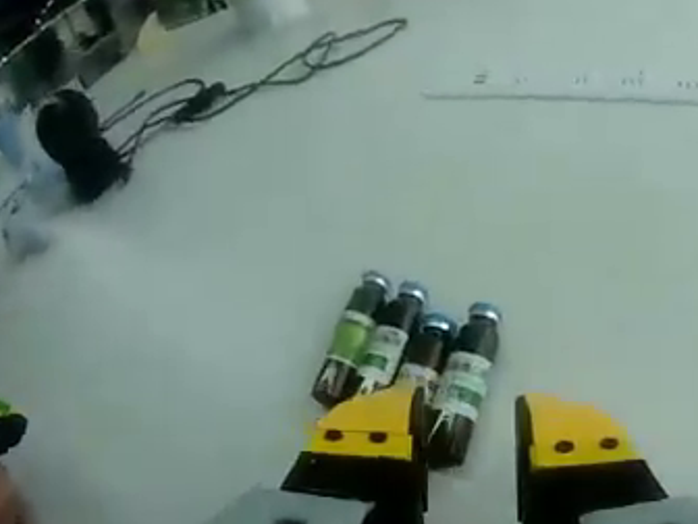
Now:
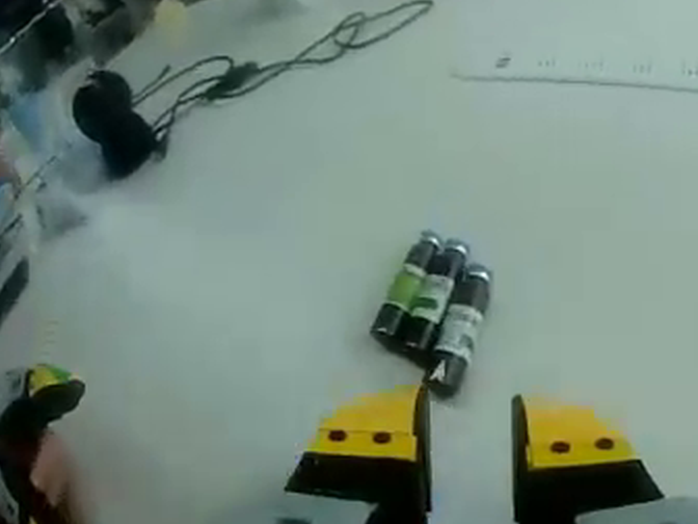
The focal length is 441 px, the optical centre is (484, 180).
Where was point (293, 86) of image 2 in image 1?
[262, 107]
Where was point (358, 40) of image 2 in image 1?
[328, 60]
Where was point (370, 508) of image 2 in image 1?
on the gripper
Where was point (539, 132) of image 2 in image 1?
[516, 154]
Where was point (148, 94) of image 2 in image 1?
[121, 117]
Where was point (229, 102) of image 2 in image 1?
[197, 125]
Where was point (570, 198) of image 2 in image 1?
[551, 229]
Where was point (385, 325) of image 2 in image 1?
[328, 379]
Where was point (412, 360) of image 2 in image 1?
hidden
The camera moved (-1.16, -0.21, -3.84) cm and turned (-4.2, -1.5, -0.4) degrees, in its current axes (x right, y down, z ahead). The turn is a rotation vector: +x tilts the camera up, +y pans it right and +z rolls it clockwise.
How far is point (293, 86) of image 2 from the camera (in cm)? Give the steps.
In image 1: (262, 107)
Lens distortion: too large to triangulate
Depth by eye ≈ 47.0 cm
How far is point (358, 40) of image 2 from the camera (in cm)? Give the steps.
In image 1: (328, 60)
Lens distortion: too large to triangulate
Depth by eye ≈ 51.7 cm
